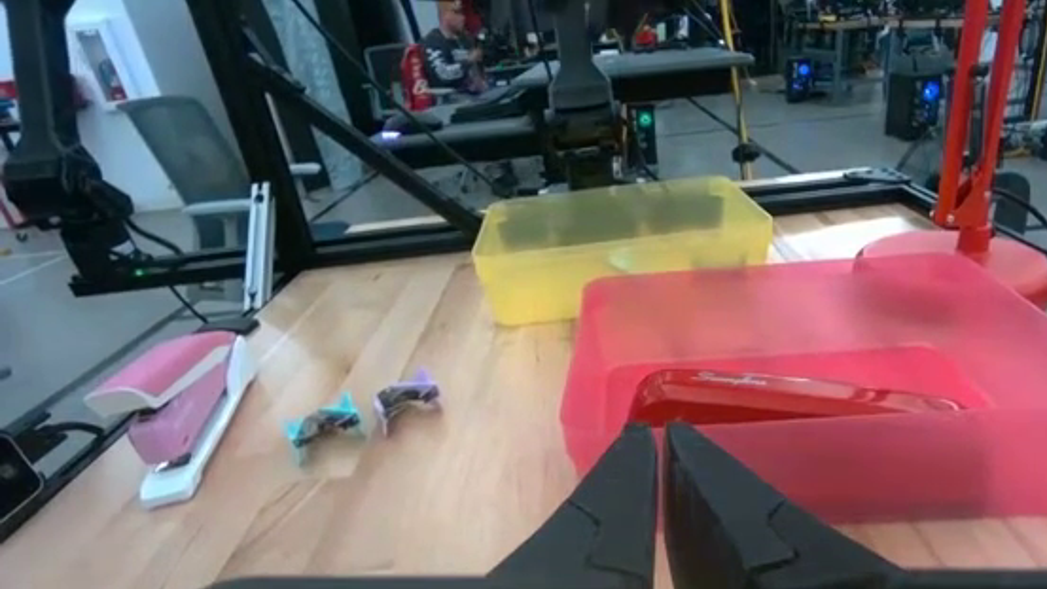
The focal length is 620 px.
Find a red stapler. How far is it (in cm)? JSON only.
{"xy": [701, 396], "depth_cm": 30.9}
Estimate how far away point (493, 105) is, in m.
1.289
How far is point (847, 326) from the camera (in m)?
0.434
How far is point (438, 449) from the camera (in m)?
0.388
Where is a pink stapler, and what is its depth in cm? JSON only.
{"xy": [182, 385], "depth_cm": 38.1}
